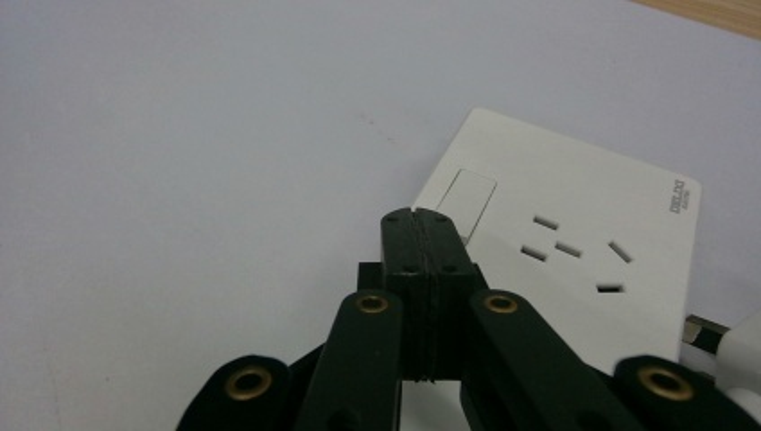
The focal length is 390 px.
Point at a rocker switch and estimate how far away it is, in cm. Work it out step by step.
Position in the image: (471, 196)
Edges: (447, 191), (481, 213)
Span in pixels = sqrt((481 - 447)^2 + (213 - 191)^2) = 40 px
Physical span: about 1.4 cm
Depth = focal length * physical span / span in pixels = 390 * 1.4 / 40 = 13.7 cm
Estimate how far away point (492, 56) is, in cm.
21.4
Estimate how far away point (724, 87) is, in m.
0.193
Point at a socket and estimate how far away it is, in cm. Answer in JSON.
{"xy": [571, 250], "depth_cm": 12.1}
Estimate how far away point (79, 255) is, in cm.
15.4
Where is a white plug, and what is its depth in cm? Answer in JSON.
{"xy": [736, 354], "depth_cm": 9.6}
